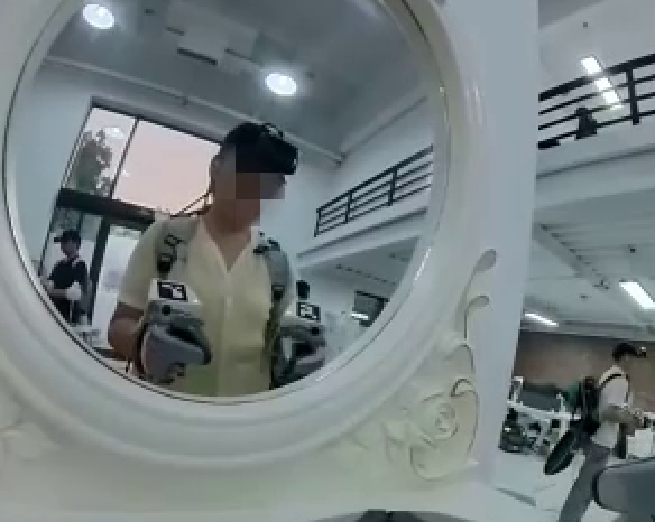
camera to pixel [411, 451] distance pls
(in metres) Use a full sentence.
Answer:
Pixel [411, 451] lies at roughly 0.329 meters from the camera.
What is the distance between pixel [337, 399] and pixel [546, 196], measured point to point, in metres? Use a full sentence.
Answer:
A string stretched from pixel [337, 399] to pixel [546, 196] would measure 2.906 meters.
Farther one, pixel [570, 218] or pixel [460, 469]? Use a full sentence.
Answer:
Between pixel [570, 218] and pixel [460, 469], the greater distance from the camera belongs to pixel [570, 218].
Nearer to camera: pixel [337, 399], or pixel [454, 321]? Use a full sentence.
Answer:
Between pixel [454, 321] and pixel [337, 399], the nearer to the camera turns out to be pixel [337, 399].
